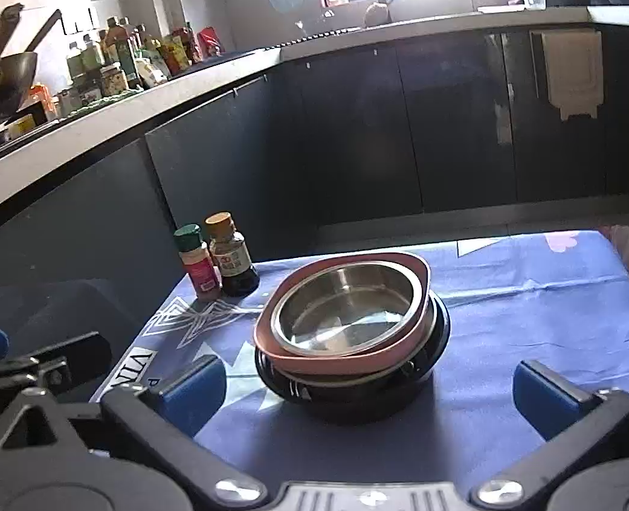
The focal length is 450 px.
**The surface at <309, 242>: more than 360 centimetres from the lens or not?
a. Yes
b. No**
b.

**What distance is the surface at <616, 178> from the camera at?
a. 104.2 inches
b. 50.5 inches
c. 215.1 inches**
b.

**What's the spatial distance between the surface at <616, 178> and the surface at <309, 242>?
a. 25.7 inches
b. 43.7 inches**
b.

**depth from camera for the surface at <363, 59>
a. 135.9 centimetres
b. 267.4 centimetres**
a.

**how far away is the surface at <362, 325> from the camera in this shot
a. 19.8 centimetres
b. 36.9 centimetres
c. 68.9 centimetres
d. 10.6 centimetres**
b.

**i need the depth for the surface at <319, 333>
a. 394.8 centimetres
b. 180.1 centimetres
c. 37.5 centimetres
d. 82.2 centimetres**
c.

